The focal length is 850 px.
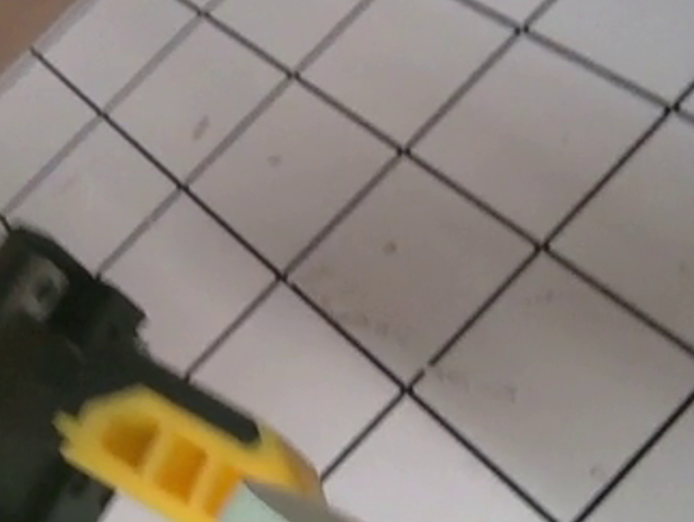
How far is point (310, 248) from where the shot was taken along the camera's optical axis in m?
0.483

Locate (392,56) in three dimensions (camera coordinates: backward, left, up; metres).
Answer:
(-0.524, -0.027, 0.125)

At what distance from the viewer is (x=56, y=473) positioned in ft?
0.602

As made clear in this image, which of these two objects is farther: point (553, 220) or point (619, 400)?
point (553, 220)

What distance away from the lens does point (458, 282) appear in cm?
44.7

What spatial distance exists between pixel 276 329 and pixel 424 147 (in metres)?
0.134

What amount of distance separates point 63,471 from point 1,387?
2.7 cm

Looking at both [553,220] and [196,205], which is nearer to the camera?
[553,220]

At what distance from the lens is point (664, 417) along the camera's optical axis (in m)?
0.391

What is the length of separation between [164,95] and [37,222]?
12.1cm

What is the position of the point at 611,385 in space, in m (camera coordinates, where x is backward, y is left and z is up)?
(-0.403, -0.121, -0.058)

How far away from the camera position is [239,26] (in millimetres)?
574

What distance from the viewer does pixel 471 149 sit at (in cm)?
48.0

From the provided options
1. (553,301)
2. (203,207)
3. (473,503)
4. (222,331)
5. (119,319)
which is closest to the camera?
(119,319)

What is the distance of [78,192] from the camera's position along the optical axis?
55.4 centimetres

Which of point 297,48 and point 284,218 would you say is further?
point 297,48

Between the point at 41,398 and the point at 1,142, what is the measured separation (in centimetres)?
48.2

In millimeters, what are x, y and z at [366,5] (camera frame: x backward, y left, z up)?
(-549, -11, 164)

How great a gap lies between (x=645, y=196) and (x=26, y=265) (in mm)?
339

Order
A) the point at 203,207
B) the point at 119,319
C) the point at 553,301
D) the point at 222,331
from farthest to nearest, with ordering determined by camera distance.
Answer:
the point at 203,207
the point at 222,331
the point at 553,301
the point at 119,319

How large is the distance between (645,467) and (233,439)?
0.273 m

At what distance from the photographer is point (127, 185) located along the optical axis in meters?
0.543

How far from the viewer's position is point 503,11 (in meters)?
0.513
